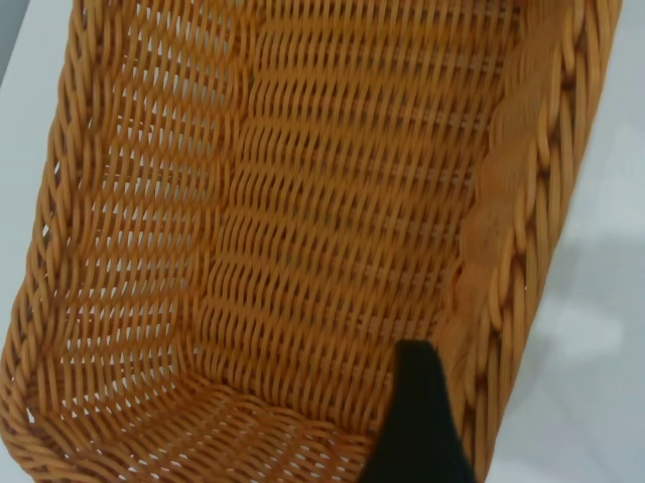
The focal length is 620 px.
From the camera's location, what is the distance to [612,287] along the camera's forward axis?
0.25 meters

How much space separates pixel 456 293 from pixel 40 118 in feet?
0.95

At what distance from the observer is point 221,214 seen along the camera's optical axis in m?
0.32

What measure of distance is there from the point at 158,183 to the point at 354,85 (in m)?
0.10

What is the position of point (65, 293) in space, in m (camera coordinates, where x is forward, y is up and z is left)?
(0.277, -0.020, 0.117)

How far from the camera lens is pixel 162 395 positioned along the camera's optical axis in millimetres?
307

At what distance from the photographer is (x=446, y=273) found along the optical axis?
27.4 centimetres

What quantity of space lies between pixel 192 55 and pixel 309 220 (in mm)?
96

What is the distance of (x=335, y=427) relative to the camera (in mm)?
291

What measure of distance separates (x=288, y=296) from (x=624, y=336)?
0.484ft

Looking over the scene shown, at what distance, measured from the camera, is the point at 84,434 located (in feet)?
0.88

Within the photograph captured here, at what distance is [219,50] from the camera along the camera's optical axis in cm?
30.6

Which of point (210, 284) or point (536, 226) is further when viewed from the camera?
point (210, 284)

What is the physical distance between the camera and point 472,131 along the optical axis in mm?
270

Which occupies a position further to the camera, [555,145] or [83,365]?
[83,365]

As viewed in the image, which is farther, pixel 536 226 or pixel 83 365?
pixel 83 365

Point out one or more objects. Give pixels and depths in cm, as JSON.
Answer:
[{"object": "basket", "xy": [303, 231], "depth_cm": 30.0}]

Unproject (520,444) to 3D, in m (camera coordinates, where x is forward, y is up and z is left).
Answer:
(0.266, -0.084, -0.082)
